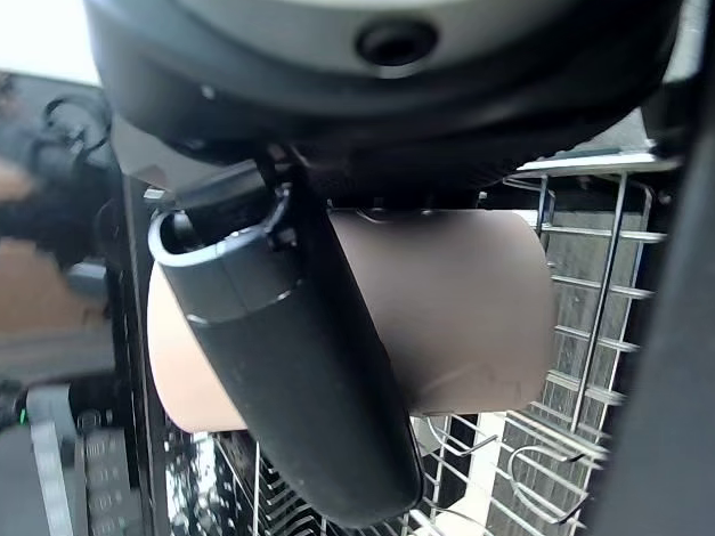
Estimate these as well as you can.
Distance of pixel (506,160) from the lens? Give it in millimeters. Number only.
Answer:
61
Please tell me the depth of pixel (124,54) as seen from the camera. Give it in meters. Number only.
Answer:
0.045
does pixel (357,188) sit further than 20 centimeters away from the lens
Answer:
no
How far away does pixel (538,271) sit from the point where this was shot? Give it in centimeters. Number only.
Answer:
9.8
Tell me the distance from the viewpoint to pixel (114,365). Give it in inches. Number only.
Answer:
9.5
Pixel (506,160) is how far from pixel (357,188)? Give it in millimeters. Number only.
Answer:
33
